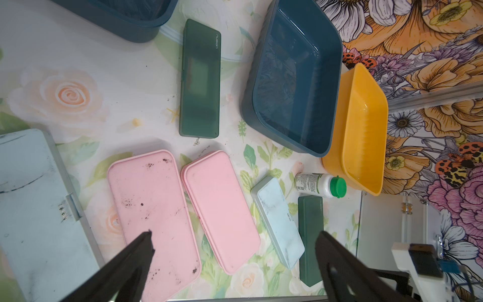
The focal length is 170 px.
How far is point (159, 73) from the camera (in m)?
0.288
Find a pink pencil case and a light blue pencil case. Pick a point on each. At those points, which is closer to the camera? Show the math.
Pink pencil case: pixel (143, 177), depth ≈ 23.6 cm
Light blue pencil case: pixel (267, 194), depth ≈ 35.5 cm
Depths: 23.6 < 35.5
Closer to the camera: pink pencil case
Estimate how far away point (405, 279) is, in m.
0.298
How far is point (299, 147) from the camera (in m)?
0.349
